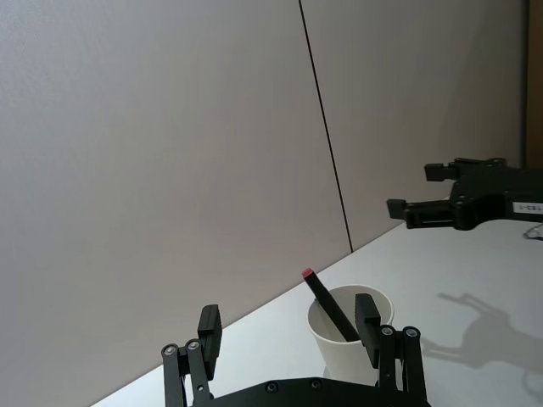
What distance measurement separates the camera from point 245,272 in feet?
1.702

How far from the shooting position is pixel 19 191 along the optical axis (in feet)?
1.192

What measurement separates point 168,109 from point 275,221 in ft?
0.746

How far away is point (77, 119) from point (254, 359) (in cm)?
36.5

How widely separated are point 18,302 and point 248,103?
1.224ft

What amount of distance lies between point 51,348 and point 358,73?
58.2 cm

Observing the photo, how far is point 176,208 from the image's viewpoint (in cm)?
45.0

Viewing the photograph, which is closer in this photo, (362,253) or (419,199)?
(362,253)

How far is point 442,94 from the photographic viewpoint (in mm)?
637

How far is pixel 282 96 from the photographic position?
0.491 m

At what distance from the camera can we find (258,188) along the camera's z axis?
0.503 m

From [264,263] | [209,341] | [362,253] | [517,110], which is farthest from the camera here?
[517,110]

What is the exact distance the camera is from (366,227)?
24.53 inches

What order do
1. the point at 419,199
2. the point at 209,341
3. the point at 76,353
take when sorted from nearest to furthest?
the point at 209,341
the point at 76,353
the point at 419,199

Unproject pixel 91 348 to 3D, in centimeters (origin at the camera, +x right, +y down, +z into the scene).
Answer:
(-23.5, 19.5, 43.0)

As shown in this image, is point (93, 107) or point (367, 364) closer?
point (367, 364)

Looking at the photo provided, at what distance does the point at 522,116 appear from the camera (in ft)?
2.540

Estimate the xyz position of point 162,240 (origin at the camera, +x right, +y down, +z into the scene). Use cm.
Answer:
(-14.8, 5.6, 44.9)

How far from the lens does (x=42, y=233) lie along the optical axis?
38.2cm

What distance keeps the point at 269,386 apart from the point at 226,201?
369 millimetres

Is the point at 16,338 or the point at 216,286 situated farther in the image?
the point at 216,286

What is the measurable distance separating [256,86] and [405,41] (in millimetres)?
294

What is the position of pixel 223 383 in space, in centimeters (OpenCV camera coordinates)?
(-6.1, 23.1, 41.4)
